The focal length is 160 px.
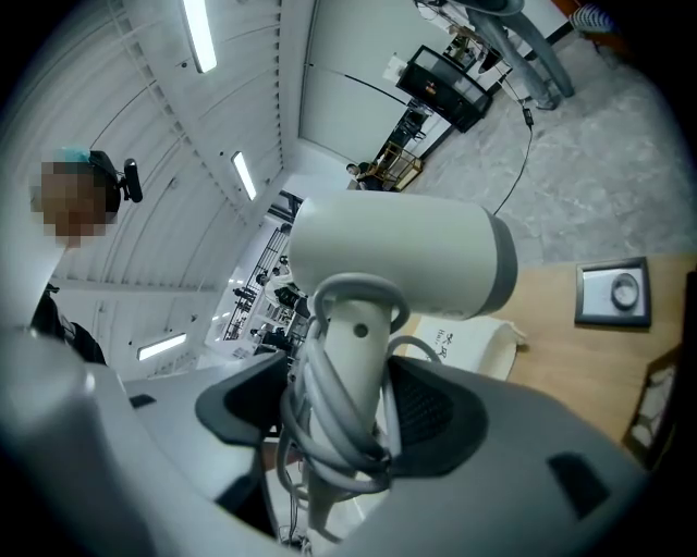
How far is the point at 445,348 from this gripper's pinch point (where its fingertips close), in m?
0.378

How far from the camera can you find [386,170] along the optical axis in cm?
289.2

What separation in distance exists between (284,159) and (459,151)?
4120 mm

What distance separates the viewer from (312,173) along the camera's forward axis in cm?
404.6

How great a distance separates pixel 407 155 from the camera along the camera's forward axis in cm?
239.8

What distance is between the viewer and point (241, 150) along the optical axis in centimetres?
213.8

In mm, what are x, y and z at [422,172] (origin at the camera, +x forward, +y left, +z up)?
(2288, -1356, 1757)

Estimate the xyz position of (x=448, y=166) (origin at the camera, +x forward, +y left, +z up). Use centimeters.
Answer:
(156.9, -131.9, 136.1)

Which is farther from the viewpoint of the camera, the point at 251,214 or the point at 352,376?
the point at 251,214

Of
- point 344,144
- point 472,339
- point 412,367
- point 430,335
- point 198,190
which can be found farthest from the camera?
point 344,144

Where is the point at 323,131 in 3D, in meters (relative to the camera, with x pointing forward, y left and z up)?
(2.809, 0.350, 3.148)

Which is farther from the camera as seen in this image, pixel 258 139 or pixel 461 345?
pixel 258 139

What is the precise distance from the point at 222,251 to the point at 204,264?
604 millimetres

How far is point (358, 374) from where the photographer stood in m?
0.063

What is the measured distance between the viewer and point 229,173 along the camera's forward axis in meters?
2.182

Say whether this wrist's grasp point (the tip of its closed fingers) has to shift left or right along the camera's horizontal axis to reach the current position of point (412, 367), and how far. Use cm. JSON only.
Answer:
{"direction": "right", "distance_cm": 3.6}

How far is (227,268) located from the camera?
365.1 cm

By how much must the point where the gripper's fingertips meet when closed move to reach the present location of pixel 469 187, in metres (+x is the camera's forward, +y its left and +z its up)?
(1.015, -1.153, 0.854)

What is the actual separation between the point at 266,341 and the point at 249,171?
170.48 inches

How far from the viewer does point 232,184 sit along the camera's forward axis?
7.960 feet

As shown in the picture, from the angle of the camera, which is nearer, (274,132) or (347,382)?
(347,382)

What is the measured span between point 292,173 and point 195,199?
3.227 metres

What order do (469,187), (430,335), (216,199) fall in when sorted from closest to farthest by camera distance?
(430,335) → (469,187) → (216,199)

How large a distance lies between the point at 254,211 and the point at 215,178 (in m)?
1.864

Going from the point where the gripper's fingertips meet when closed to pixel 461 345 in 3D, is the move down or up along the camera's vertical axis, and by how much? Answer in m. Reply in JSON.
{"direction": "down", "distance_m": 0.100}

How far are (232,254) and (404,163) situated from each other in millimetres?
4322

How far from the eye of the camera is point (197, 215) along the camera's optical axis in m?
2.013
